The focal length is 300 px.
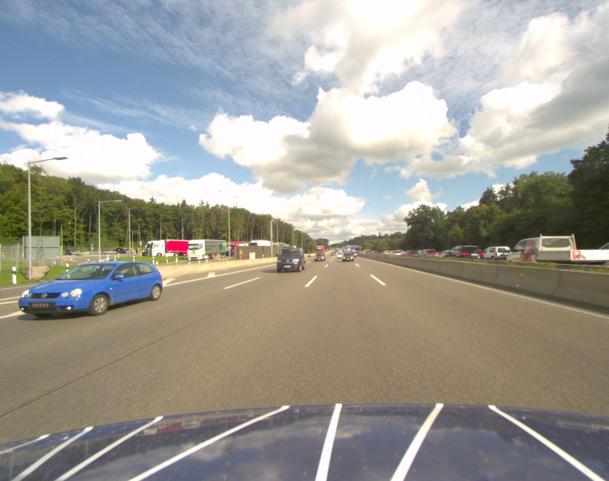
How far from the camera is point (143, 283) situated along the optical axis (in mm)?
10385

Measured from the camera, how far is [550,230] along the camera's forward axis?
42.3 m

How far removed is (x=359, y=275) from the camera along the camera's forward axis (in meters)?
19.2

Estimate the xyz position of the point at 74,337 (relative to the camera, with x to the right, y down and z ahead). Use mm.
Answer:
(-4784, 2093, 6872)

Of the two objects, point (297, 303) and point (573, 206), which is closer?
point (297, 303)

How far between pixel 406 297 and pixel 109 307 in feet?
29.4

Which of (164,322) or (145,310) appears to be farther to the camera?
(145,310)

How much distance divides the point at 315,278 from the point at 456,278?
8.18 meters

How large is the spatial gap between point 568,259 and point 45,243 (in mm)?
34247

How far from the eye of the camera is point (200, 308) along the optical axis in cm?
994

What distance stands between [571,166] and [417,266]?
35889mm

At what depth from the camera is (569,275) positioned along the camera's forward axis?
7582 millimetres

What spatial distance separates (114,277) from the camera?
35.0ft

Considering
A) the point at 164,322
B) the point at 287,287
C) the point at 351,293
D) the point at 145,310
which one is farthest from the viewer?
the point at 287,287

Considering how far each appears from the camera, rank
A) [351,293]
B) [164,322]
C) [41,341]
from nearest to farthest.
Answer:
[41,341] < [164,322] < [351,293]

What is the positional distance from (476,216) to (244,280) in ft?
238

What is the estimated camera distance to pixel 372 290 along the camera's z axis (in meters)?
12.2

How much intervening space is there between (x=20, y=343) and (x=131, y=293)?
317 centimetres

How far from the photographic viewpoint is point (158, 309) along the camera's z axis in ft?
33.0

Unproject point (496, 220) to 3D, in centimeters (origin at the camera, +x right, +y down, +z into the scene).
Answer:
(4135, -430, 5968)

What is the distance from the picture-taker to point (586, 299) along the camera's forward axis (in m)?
6.76

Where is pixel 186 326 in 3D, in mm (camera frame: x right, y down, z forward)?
(-2744, 2064, 7433)

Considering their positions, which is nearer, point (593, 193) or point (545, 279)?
point (545, 279)
